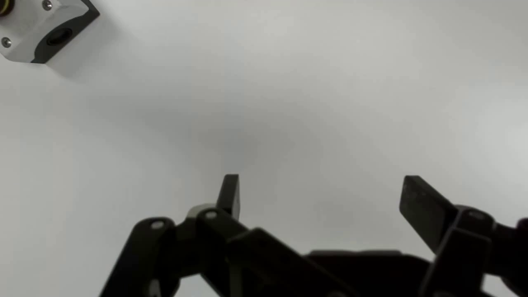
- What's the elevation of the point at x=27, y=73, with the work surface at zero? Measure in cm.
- 0.0 centimeters.
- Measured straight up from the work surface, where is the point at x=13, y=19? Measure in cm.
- 5.3 centimeters.
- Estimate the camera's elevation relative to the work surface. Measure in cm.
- 32.5 centimeters.
